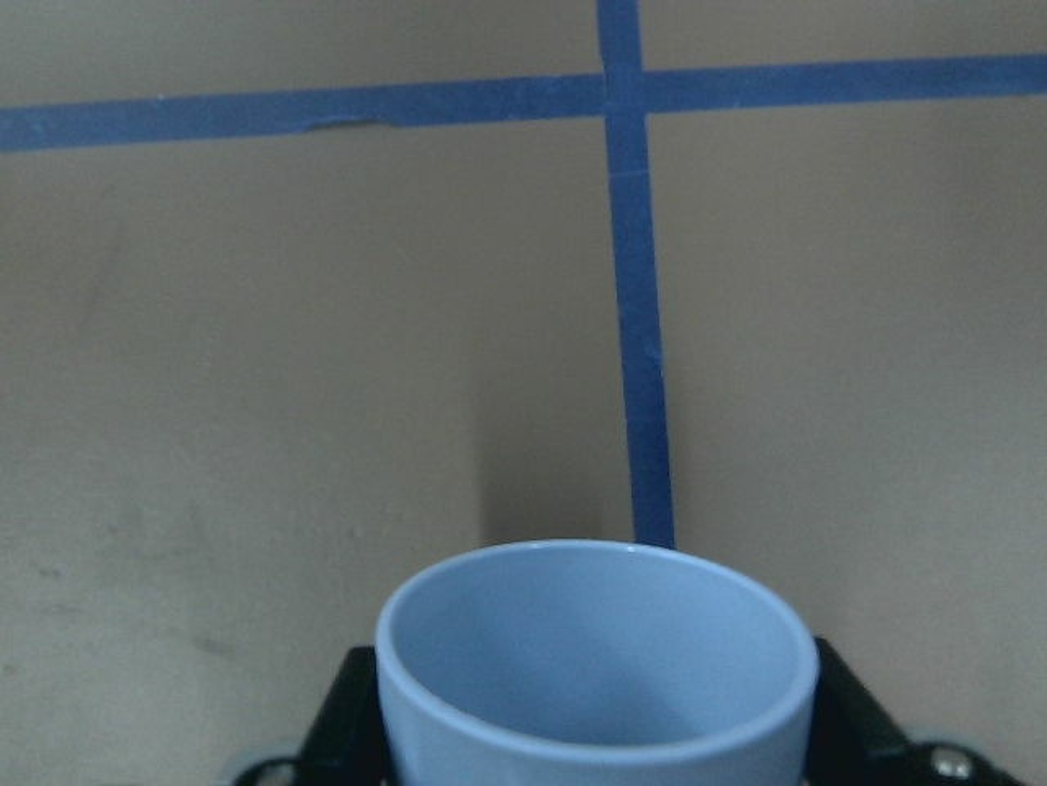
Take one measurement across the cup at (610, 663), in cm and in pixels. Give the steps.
Real size ~ 7.8 cm
Edge pixels: (378, 663), (817, 663)
Size in the image = 817 - 378 = 439 px
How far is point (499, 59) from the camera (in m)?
0.179
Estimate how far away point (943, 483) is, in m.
0.190
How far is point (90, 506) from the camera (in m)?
0.180
